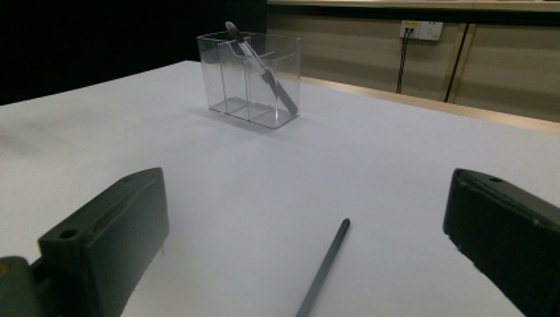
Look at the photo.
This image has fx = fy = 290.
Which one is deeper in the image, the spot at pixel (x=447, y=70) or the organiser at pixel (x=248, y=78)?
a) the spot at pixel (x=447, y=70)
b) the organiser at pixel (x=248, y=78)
a
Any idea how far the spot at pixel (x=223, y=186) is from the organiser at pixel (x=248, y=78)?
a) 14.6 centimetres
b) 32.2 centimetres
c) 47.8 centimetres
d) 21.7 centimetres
a
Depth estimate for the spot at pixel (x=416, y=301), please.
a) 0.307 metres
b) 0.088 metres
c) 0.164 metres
c
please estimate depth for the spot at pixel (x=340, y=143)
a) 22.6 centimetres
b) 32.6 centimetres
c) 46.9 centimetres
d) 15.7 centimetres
b
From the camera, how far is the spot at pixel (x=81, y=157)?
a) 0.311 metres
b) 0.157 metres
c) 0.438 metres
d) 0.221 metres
a
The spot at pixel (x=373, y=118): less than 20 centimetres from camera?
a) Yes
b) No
b
